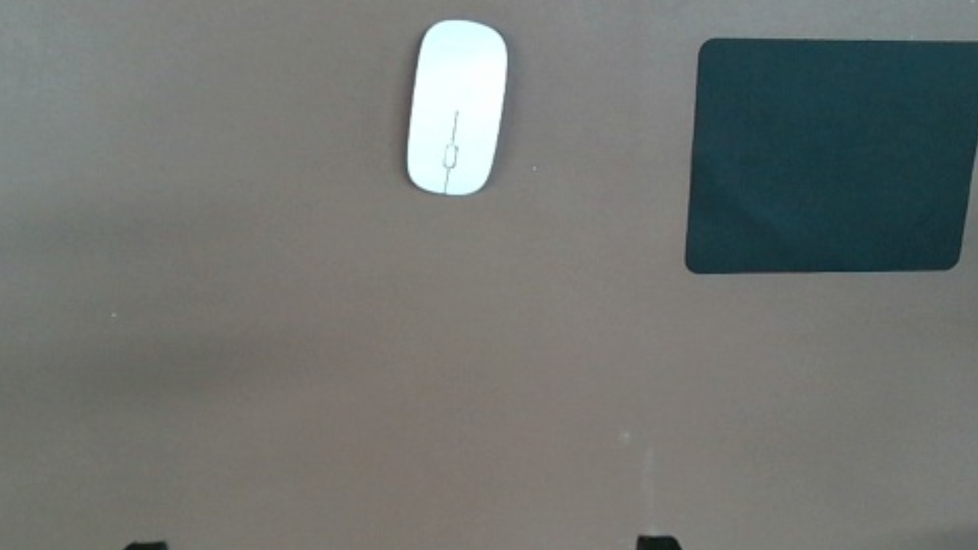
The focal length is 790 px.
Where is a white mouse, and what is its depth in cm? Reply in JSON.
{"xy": [461, 70], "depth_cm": 50.6}
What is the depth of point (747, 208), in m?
0.553
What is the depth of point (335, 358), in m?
0.560
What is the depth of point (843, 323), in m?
0.577
